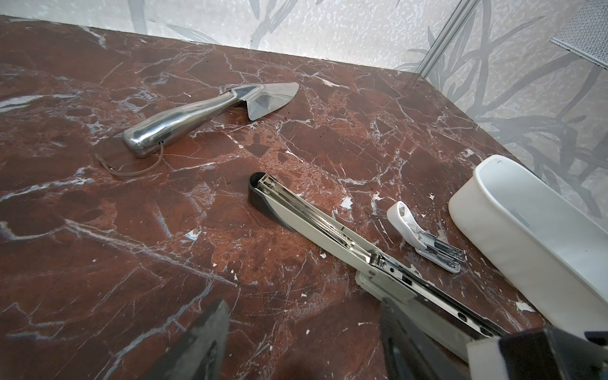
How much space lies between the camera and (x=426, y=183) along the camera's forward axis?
0.347 metres

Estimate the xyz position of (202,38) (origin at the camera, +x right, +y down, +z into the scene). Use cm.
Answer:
(-19.8, -27.8, 42.1)

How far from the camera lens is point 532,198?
33.4cm

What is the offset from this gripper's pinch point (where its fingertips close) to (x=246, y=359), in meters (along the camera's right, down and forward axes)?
(-0.039, 0.062, 0.057)

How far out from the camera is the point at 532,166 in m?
0.568

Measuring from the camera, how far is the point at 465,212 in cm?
28.7

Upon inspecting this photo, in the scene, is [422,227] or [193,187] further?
[422,227]

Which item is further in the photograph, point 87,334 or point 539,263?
point 539,263

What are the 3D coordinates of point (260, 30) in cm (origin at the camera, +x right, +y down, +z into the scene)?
(-9.2, -31.7, 45.8)

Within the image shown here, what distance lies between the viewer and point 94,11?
0.337m

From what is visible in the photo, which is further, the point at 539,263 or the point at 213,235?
the point at 539,263

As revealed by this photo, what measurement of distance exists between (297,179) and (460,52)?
747mm

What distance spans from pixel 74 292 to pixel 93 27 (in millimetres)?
378

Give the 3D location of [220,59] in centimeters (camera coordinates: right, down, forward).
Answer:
(-14.6, -21.5, 37.7)

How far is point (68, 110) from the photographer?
0.224m

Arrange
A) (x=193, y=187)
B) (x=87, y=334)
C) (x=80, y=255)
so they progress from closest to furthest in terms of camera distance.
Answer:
(x=87, y=334)
(x=80, y=255)
(x=193, y=187)

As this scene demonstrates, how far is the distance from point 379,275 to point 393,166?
20.0 centimetres

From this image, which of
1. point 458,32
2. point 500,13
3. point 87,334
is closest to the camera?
point 87,334

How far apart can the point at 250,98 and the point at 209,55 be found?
15.6 cm

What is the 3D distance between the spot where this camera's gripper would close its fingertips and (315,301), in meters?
0.103

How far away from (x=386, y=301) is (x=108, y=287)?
185 mm

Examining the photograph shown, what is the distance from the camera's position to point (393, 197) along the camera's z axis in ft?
0.989

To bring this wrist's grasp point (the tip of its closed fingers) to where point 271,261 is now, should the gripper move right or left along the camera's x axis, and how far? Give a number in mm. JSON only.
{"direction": "left", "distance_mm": 29}

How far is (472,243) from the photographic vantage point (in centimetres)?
29.1

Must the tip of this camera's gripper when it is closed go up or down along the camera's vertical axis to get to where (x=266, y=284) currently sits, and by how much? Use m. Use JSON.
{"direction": "down", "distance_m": 0.026}

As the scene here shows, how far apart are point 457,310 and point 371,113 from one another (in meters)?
0.344

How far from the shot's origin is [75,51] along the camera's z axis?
28.0 cm
